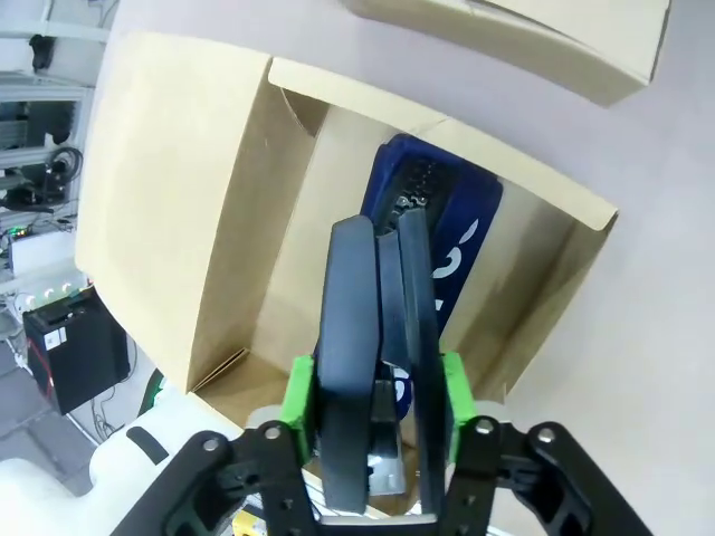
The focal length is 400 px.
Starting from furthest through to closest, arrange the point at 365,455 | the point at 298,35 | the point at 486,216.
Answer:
the point at 298,35 → the point at 486,216 → the point at 365,455

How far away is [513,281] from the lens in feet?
0.83

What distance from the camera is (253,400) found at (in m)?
0.29

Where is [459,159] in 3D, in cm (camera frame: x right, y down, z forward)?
(4.9, -5.7, 18.5)

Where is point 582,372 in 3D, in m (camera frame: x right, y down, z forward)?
(0.160, 0.069, 0.249)

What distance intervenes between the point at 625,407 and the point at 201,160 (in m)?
0.34

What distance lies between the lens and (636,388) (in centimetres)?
23.5

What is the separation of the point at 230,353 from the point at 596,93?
1.049ft

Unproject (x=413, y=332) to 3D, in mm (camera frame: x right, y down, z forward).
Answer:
(18, 18, 129)

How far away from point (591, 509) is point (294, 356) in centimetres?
28.4

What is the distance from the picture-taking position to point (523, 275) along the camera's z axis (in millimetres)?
250

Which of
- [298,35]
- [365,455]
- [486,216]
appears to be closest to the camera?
[365,455]

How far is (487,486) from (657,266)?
22.1cm

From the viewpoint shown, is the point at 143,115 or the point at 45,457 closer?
the point at 143,115

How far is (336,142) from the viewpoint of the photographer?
0.27 m

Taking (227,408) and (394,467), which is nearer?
(394,467)

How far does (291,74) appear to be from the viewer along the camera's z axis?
0.18 metres

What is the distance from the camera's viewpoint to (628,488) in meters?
0.25

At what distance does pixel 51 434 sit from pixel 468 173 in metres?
3.75

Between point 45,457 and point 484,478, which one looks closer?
point 484,478

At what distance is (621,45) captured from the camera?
12.3 cm

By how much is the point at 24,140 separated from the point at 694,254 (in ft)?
7.36

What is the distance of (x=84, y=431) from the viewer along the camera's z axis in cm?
265.6
